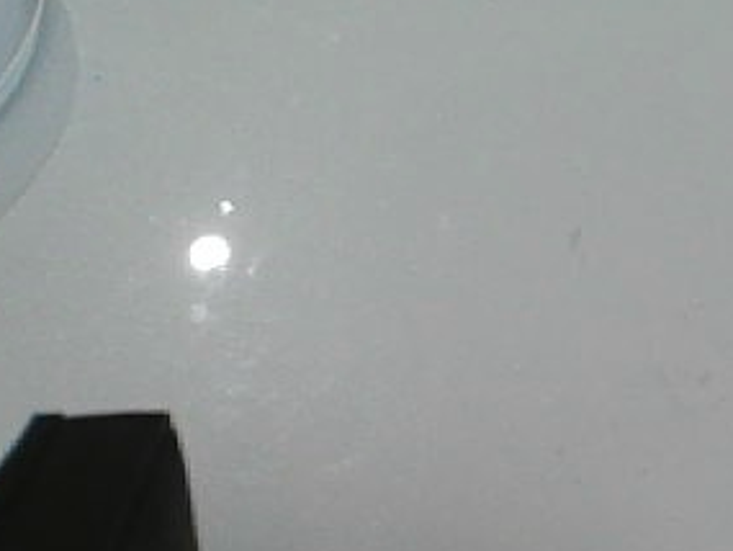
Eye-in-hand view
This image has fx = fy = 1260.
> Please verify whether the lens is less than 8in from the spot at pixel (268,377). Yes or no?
No
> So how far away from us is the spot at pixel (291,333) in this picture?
40.3cm
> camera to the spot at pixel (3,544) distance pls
9.7cm
